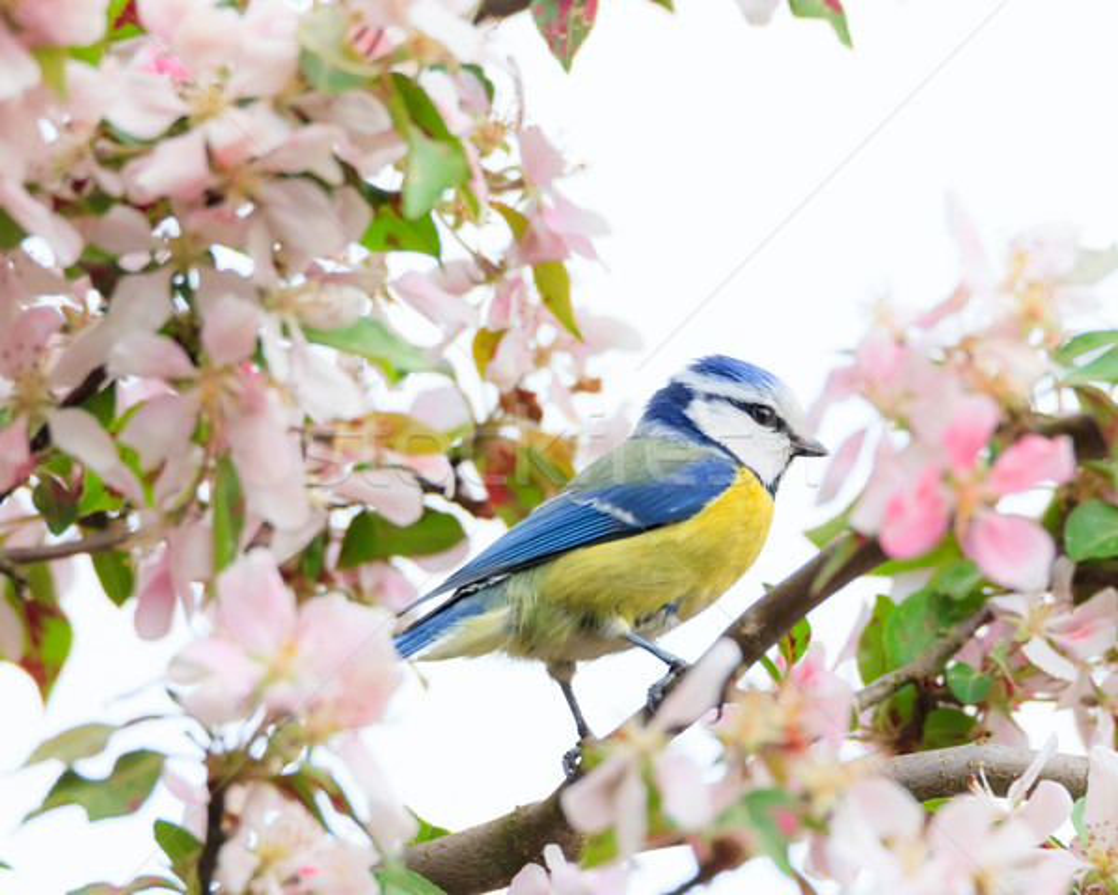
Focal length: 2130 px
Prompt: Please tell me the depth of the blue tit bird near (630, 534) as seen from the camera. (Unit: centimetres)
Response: 45.8 cm.

